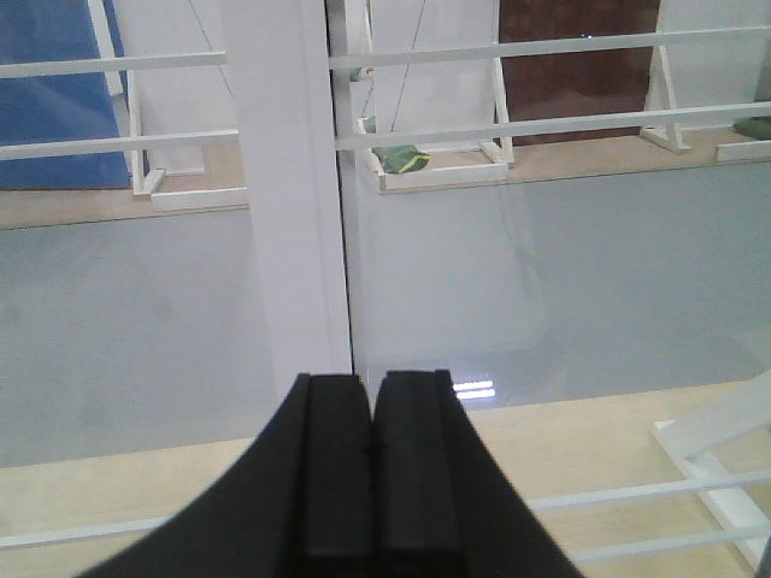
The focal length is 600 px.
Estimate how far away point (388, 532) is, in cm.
7.5
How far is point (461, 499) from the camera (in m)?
0.079
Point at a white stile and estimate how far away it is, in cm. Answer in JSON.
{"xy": [289, 193], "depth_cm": 49.7}
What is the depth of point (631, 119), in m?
0.514
